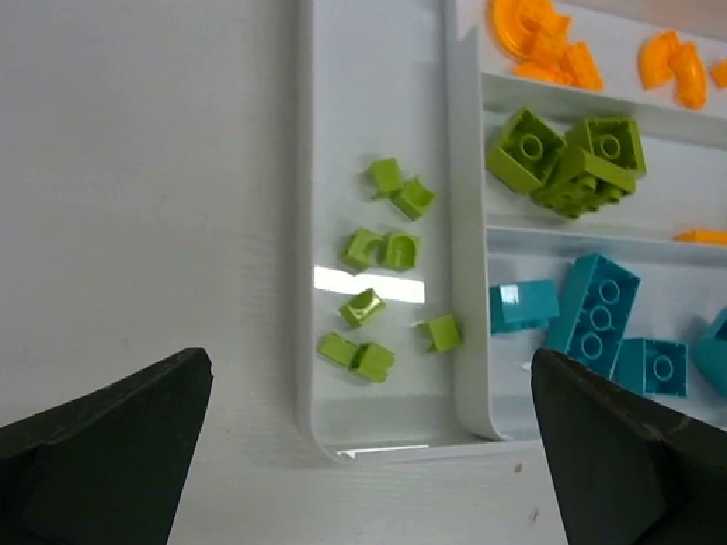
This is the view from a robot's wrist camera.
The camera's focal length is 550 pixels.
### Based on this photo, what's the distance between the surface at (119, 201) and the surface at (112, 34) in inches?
roughly 3.2 inches

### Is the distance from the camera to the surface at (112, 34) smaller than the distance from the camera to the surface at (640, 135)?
yep

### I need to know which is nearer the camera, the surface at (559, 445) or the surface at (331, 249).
the surface at (559, 445)

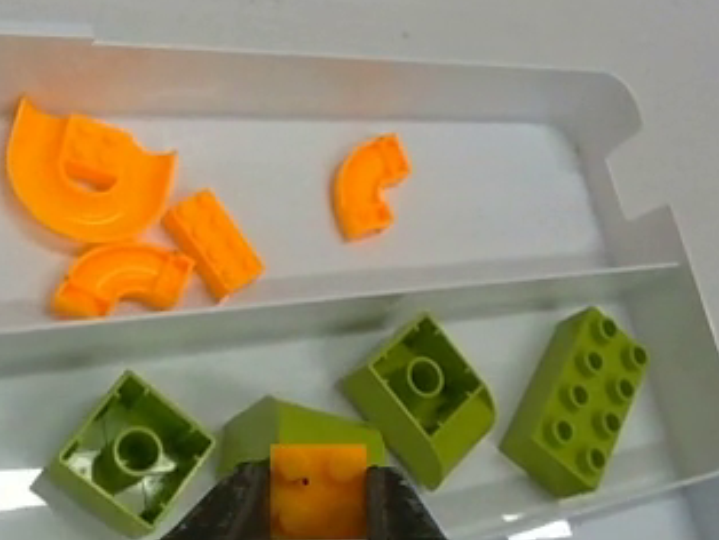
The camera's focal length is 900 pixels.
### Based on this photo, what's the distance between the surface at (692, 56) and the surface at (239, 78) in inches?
roughly 10.3 inches

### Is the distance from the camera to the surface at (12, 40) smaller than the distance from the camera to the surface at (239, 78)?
yep

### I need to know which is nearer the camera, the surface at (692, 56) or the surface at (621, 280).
the surface at (621, 280)

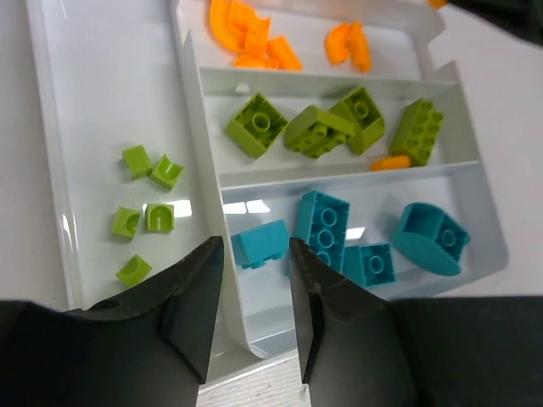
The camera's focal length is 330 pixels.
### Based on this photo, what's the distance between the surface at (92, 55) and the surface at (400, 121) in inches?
roughly 10.4 inches

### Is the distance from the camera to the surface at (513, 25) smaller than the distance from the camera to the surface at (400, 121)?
yep

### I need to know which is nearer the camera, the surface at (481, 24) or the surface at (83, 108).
the surface at (83, 108)

